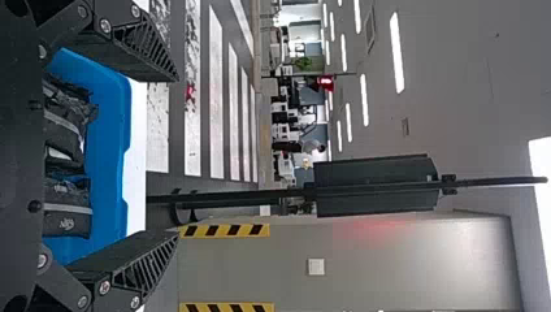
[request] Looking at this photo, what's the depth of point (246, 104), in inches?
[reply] Close to 221.8 in.
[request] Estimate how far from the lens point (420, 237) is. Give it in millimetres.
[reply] The camera is 2217 mm from point (420, 237).
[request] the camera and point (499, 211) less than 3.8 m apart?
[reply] yes
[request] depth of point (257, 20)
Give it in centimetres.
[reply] 688.8 cm from the camera.
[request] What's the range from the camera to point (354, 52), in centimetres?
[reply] Around 756.9 cm.
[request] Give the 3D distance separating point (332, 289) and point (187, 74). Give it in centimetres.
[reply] Approximately 233.1 cm.
